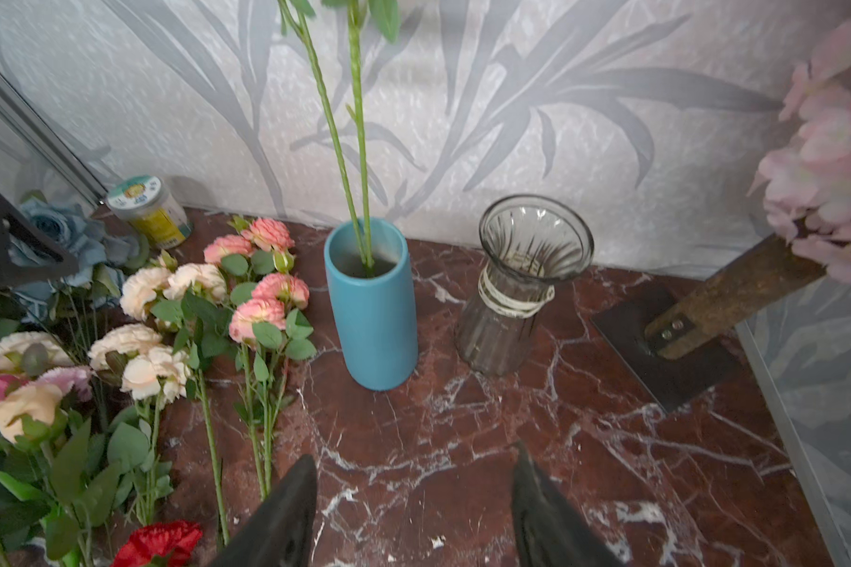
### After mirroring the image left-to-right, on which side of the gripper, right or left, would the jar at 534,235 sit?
left

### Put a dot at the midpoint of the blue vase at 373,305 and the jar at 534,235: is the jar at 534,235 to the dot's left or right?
right

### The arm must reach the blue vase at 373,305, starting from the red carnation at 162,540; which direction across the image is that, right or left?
right

